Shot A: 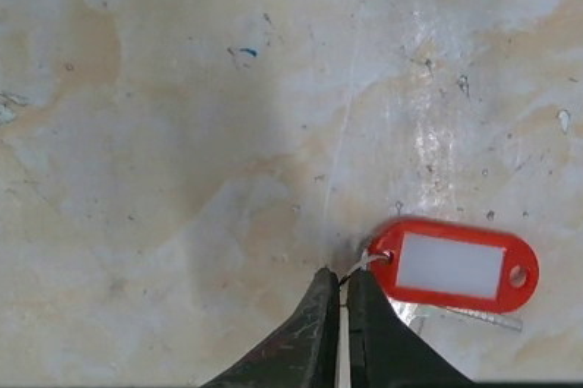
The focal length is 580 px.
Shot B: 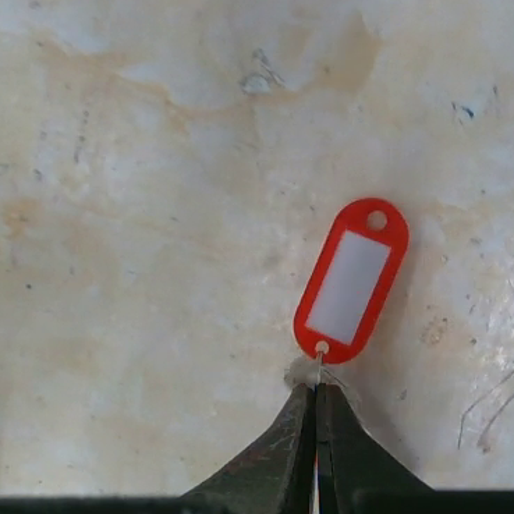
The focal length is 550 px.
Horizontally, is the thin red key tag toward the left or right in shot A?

Right.

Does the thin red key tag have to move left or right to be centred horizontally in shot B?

Left.

